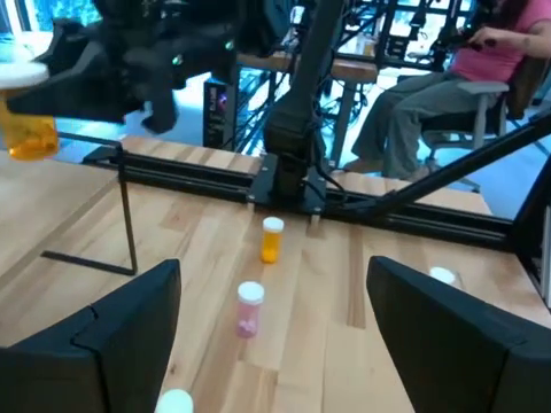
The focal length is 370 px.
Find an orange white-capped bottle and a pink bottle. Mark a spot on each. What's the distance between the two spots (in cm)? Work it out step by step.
Orange white-capped bottle: at (273, 225), depth ≈ 48.8 cm
Pink bottle: at (250, 288), depth ≈ 38.6 cm
Difference in the image plane ≈ 6.9 cm
Depth difference = 48.8 - 38.6 = 10.2 cm
Total distance = √(difference in the image plane² + depth difference²) = √(6.9² + 10.2²) = 12.3 cm
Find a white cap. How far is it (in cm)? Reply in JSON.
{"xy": [2, 76], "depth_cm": 26.5}
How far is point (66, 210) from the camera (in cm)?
33.2
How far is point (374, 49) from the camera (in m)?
1.742
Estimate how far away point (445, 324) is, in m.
0.072
